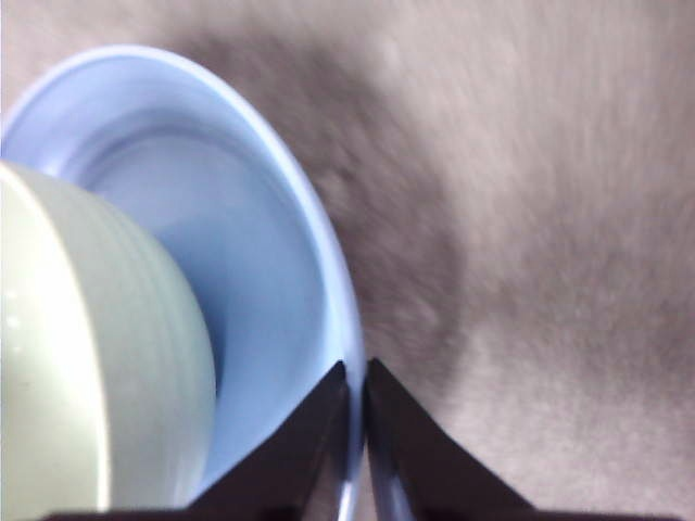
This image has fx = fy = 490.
Prompt: Out of pixel (212, 48) and pixel (138, 303), which one is the farther away?
A. pixel (138, 303)
B. pixel (212, 48)
Response: B. pixel (212, 48)

Prompt: Would pixel (22, 344) be farther from the viewpoint than pixel (212, 128)?
A. No
B. Yes
Response: B. Yes

Prompt: What's the straight distance from pixel (212, 128) over to pixel (458, 129)?
A. 22 mm
B. 79 mm
C. 52 mm
D. 34 mm
Response: B. 79 mm

Prompt: please estimate depth for pixel (68, 204)
A. 120 mm
B. 241 mm
Response: A. 120 mm

Prompt: Is the gap between the camera and pixel (458, 129) smaller than 200 mm?
A. Yes
B. No
Response: A. Yes

Prompt: Measure pixel (138, 303) to pixel (212, 48), straight line.
A. 114 mm
B. 232 mm
C. 473 mm
Response: A. 114 mm

